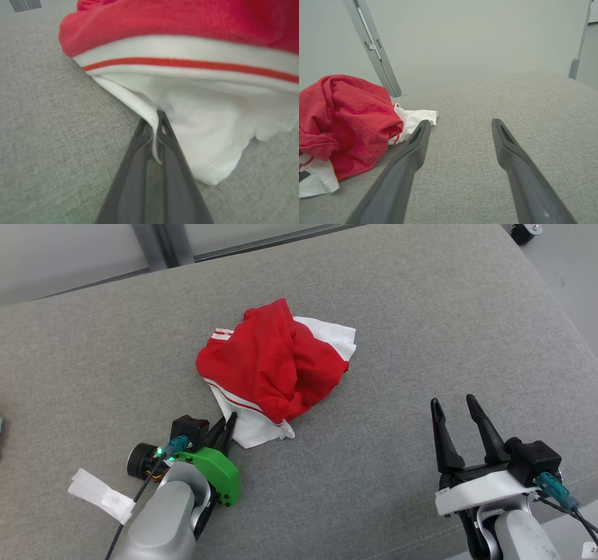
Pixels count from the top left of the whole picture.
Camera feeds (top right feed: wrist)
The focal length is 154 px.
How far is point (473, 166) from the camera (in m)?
0.205
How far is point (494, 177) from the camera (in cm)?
18.8
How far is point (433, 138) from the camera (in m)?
0.259
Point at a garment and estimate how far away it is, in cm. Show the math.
Pixel: (340, 121)
Edges: (318, 80), (374, 165)
Size in pixels = sqrt((374 - 318)**2 + (165 - 80)**2) = 102 px
Real size ~ 13.8 cm
Depth = focal length * real size / size in pixels = 154 * 13.8 / 102 = 20.8 cm
